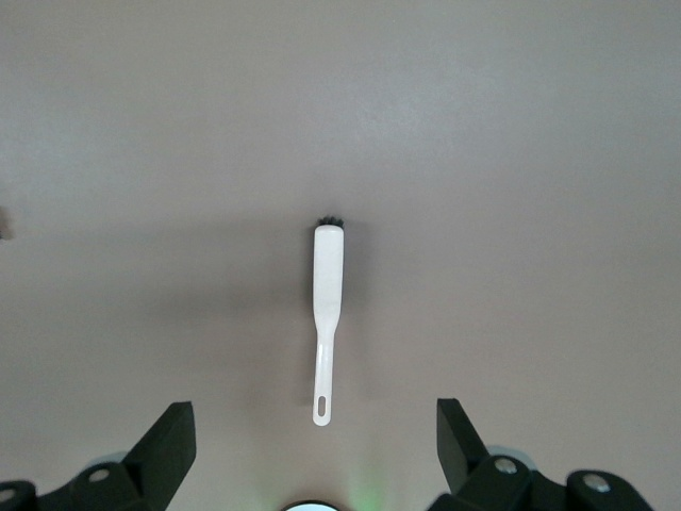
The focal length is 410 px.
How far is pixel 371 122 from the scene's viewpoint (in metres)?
0.55

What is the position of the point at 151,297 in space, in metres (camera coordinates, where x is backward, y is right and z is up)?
(-0.615, -0.288, -0.061)

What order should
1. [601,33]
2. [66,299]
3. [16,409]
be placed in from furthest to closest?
[16,409] > [66,299] > [601,33]

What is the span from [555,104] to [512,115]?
2.32 inches

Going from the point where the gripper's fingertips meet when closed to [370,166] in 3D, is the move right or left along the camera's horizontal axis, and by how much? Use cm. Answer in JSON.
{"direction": "right", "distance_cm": 4.9}

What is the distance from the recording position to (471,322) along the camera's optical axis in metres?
0.62

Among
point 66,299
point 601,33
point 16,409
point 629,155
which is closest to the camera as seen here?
point 601,33

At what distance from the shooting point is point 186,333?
2.065 feet

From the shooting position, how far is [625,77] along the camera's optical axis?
0.54 meters

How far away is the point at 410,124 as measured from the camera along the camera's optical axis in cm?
55.3

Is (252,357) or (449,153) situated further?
(252,357)

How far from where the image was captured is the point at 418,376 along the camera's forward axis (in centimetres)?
64.4

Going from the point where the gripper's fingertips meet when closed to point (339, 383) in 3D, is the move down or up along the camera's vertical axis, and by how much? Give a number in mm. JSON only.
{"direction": "down", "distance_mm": 139}

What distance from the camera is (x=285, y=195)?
577 mm

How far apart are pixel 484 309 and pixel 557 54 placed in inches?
14.09

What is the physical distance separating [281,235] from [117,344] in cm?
31.3

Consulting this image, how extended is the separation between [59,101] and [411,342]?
23.55 inches

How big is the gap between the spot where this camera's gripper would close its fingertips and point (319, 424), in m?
0.49

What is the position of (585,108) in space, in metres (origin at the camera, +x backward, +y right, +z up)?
(-0.546, 0.324, 0.199)

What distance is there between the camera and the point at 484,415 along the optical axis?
2.165ft

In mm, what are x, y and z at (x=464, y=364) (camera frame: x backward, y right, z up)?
(-638, 188, -167)

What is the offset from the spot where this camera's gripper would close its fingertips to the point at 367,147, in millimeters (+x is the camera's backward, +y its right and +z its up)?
(-397, 44, 209)

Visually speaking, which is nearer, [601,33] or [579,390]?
[601,33]

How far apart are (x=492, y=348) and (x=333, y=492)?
364 millimetres

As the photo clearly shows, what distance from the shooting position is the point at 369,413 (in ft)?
2.17

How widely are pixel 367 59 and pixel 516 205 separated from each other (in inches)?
11.25

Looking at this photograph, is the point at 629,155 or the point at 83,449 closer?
the point at 629,155
